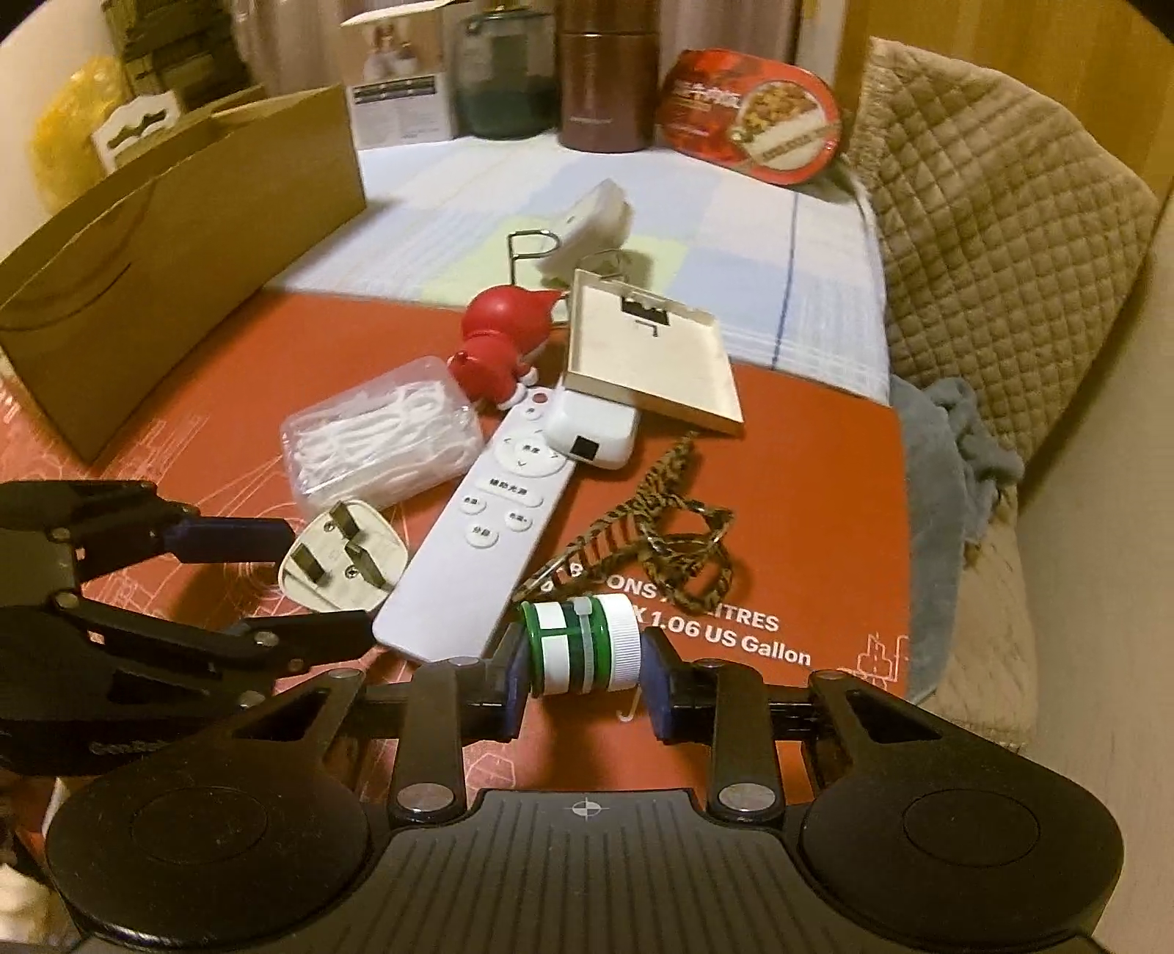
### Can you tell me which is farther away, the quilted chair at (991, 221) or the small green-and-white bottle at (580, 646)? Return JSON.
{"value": "quilted chair"}

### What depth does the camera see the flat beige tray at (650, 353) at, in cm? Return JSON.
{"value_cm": 27}

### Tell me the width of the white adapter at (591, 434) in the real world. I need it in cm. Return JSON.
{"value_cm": 4}

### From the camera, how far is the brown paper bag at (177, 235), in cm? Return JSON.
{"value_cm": 26}

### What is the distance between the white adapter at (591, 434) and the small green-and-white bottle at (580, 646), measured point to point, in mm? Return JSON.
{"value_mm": 111}

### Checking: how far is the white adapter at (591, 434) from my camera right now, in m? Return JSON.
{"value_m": 0.23}

